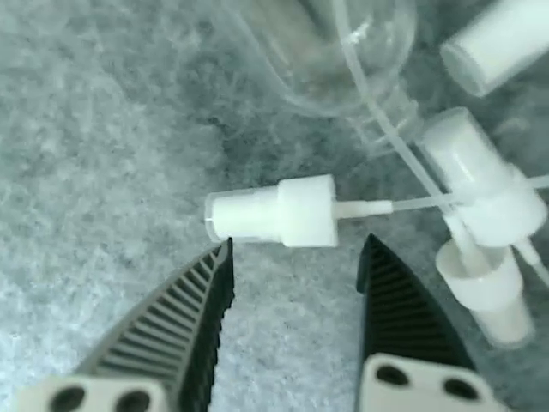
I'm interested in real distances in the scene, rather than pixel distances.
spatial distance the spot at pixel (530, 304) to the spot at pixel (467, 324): 1.0in
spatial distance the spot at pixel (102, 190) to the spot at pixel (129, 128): 1.1in
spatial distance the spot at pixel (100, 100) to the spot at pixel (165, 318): 3.3in
